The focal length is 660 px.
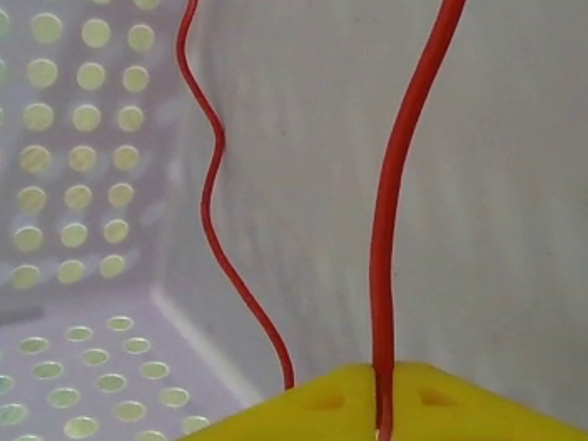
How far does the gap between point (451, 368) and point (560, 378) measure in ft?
0.098

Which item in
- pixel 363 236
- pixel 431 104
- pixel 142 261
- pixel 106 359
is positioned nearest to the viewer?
pixel 431 104

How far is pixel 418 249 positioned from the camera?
16.3cm

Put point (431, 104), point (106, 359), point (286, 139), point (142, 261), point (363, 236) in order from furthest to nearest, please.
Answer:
point (142, 261) > point (106, 359) > point (286, 139) > point (363, 236) > point (431, 104)

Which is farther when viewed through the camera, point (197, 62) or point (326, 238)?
point (197, 62)

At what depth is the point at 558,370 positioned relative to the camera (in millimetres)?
134

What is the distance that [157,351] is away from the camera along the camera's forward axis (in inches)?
9.22

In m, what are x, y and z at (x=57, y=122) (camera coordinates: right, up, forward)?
(-0.081, 0.034, 0.235)

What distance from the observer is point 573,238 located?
0.420ft

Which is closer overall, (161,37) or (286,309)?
(286,309)

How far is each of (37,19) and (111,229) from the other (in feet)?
0.267

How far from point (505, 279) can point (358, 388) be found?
0.232 feet

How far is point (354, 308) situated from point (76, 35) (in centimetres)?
13.1

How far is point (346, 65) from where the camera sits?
17.7cm

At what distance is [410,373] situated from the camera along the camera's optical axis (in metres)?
0.087

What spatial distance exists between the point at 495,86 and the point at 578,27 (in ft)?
0.075

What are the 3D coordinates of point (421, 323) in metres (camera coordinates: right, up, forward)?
(0.032, -0.026, 0.165)

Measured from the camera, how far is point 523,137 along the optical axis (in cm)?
13.4

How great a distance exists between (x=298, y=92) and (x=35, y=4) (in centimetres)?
9.1

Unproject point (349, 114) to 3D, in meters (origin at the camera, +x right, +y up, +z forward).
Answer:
(0.015, 0.029, 0.178)

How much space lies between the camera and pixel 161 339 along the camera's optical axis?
0.786ft

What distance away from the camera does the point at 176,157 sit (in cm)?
25.6

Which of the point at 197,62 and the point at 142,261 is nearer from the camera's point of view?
the point at 197,62
